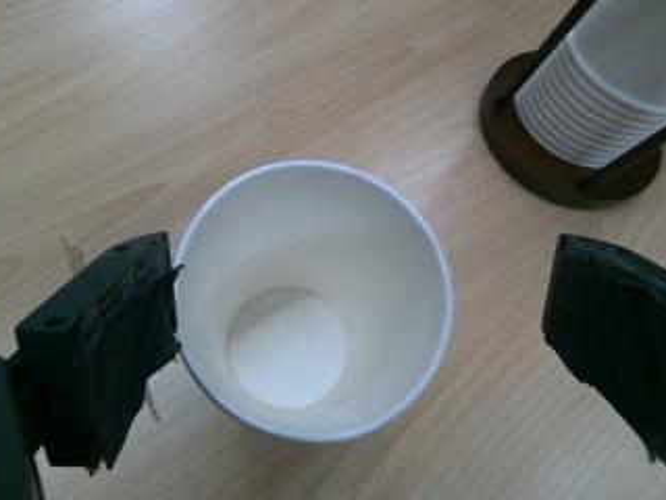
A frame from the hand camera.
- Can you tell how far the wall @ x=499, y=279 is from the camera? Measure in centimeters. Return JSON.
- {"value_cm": null}
